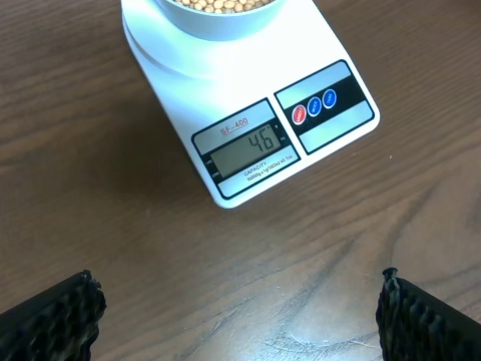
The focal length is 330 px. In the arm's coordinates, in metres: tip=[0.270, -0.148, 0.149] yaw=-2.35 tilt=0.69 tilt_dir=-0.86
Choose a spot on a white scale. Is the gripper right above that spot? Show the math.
White scale: at (264, 94)
Where the gripper would land: (226, 271)
Offset right in the picture ≈ 0.026 m
Offset up in the picture ≈ 0.133 m
Picture right, in the arm's axes = (cos(yaw), sin(yaw)) = (cos(-2.35), sin(-2.35)) = (-0.703, -0.711)
Picture up, in the arm's axes = (-sin(yaw), cos(yaw)) = (0.711, -0.703)
Move = offset right × picture right + offset up × picture up = 0.026 × (-0.703, -0.711) + 0.133 × (0.711, -0.703) = (0.076, -0.112) m
Target = tip + move = (0.270, -0.148) + (0.076, -0.112) = (0.346, -0.260) m
Distance to move = √(0.076² + (-0.112)²) = 0.135 m
Lined up (within 0.02 m)? 0.135 ≥ 0.02, so no
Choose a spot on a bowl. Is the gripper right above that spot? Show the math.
Bowl: at (207, 25)
Where the gripper would land: (226, 271)
Offset right in the picture ≈ -0.017 m
Offset up in the picture ≈ 0.154 m
Picture right, in the arm's axes = (cos(yaw), sin(yaw)) = (cos(-2.35), sin(-2.35)) = (-0.703, -0.711)
Picture up, in the arm's axes = (-sin(yaw), cos(yaw)) = (0.711, -0.703)
Move = offset right × picture right + offset up × picture up = -0.017 × (-0.703, -0.711) + 0.154 × (0.711, -0.703) = (0.121, -0.096) m
Target = tip + move = (0.270, -0.148) + (0.121, -0.096) = (0.391, -0.244) m
Distance to move = √(0.121² + (-0.096)²) = 0.154 m
Lined up (within 0.02 m)? 0.154 ≥ 0.02, so no
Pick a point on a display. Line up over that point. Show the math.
Display: at (259, 143)
Where the gripper would land: (226, 271)
Offset right in the picture ≈ 0.022 m
Offset up in the picture ≈ 0.095 m
Picture right, in the arm's axes = (cos(yaw), sin(yaw)) = (cos(-2.35), sin(-2.35)) = (-0.703, -0.711)
Picture up, in the arm's axes = (-sin(yaw), cos(yaw)) = (0.711, -0.703)
Move = offset right × picture right + offset up × picture up = 0.022 × (-0.703, -0.711) + 0.095 × (0.711, -0.703) = (0.052, -0.082) m
Target = tip + move = (0.270, -0.148) + (0.052, -0.082) = (0.322, -0.230) m
Distance to move = √(0.052² + (-0.082)²) = 0.097 m
Lined up before the move (within 0.02 m)? 0.097 ≥ 0.02, so no
